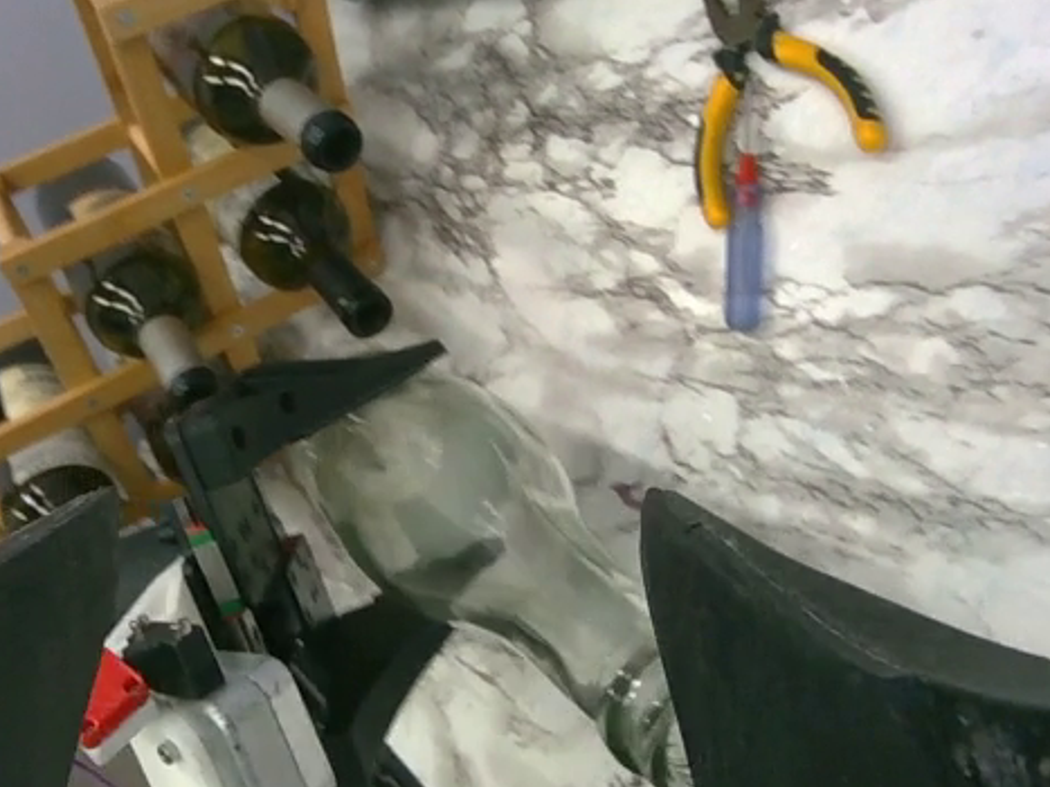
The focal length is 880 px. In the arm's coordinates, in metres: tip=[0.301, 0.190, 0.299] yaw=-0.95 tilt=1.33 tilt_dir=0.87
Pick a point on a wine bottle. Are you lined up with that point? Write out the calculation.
Wine bottle: at (295, 241)
Going straight down, the gripper lands at: (938, 615)
Error right in the image ≈ -0.283 m
Error up in the image ≈ 0.244 m
Image right, in the arm's axes = (cos(yaw), sin(yaw)) = (cos(-0.95), sin(-0.95)) = (0.582, -0.813)
Image up, in the arm's axes = (-sin(yaw), cos(yaw)) = (0.813, 0.582)
Move = error right × image right + error up × image up = -0.283 × (0.582, -0.813) + 0.244 × (0.813, 0.582) = (0.034, 0.372) m
New position = tip + move = (0.301, 0.190) + (0.034, 0.372) = (0.335, 0.562) m
Length of the move = √(0.034² + 0.372²) = 0.374 m
Lined up (within 0.02 m)? 0.374 ≥ 0.02, so no
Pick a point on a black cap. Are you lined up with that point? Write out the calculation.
Black cap: at (329, 145)
Going straight down, the gripper lands at: (938, 615)
Error right in the image ≈ -0.171 m
Error up in the image ≈ 0.225 m
Image right, in the arm's axes = (cos(yaw), sin(yaw)) = (cos(-0.95), sin(-0.95)) = (0.582, -0.813)
Image up, in the arm's axes = (-sin(yaw), cos(yaw)) = (0.813, 0.582)
Move = error right × image right + error up × image up = -0.171 × (0.582, -0.813) + 0.225 × (0.813, 0.582) = (0.083, 0.270) m
New position = tip + move = (0.301, 0.190) + (0.083, 0.270) = (0.384, 0.460) m
Length of the move = √(0.083² + 0.270²) = 0.282 m
Lined up (within 0.02 m)? 0.282 ≥ 0.02, so no
